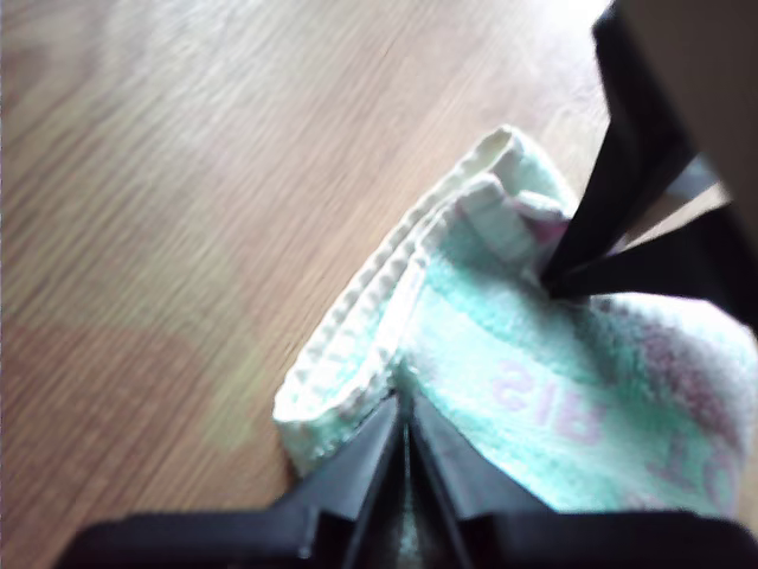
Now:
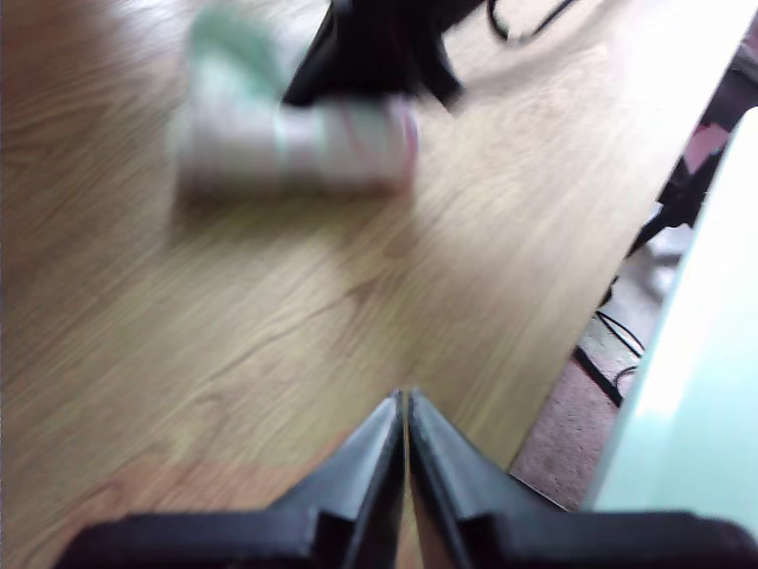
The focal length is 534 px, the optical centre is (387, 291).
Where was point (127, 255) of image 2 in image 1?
[52, 494]
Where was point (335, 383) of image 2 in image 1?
out of view
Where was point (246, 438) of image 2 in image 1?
out of view
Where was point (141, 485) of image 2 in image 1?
out of view
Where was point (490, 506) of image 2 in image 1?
on the gripper
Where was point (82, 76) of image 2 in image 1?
out of view
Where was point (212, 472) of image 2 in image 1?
out of view
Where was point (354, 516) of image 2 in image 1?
on the gripper
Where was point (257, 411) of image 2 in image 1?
out of view
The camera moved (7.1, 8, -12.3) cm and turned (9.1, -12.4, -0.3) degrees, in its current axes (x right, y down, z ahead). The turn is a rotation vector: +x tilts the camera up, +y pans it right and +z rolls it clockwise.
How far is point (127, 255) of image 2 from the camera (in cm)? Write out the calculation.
Match in image 1: (52, 494)
Lens distortion: small
With the camera's turn undone = (52, 494) rotated by (-9.1, 12.4, 0.3) degrees = (177, 569)
Shift in y = 569 - 255 = 314 px
Pixels from centre = 569 - 291 = 278 px
Depth = (focal length * move down - pixels from centre * move ahead) / shift = (534 * 8 - 278 * (-12.3)) / 314 = (4272 - (-3419.4)) / 314 = 7691.4 / 314 = 24.5 cm
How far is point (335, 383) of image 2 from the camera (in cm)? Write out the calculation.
Match in image 1: out of view, so can't triangulate
Estimated depth ≈ 22.7 cm
